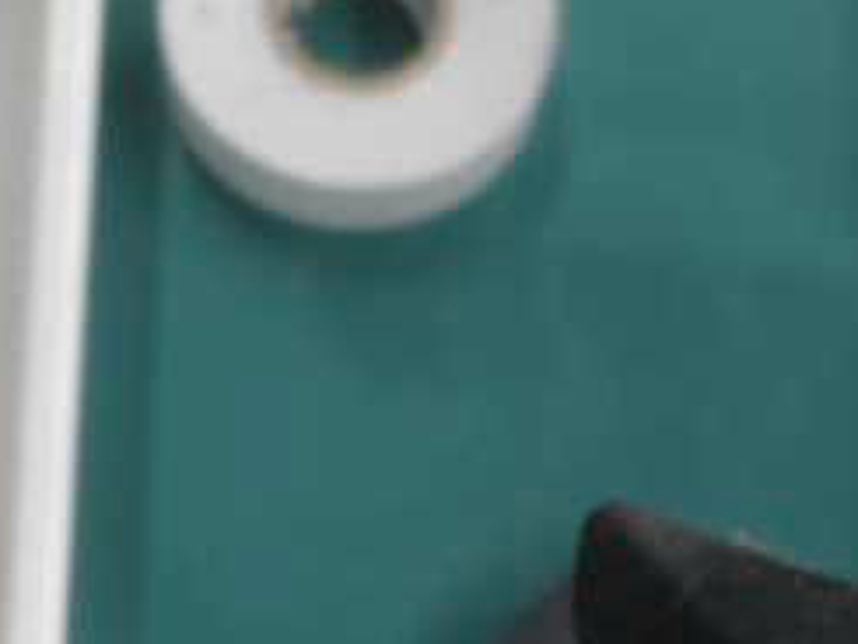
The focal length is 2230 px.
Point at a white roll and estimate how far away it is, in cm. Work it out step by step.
Location: (323, 141)
Edge pixels: (159, 33), (558, 33)
Apparent size = 558 - 159 = 399 px
True size ≈ 7.7 cm
Depth = focal length · true size / apparent size = 2230 · 7.7 / 399 = 43.0 cm
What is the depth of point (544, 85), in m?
0.443
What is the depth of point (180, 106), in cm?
43.2
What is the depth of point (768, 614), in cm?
13.2
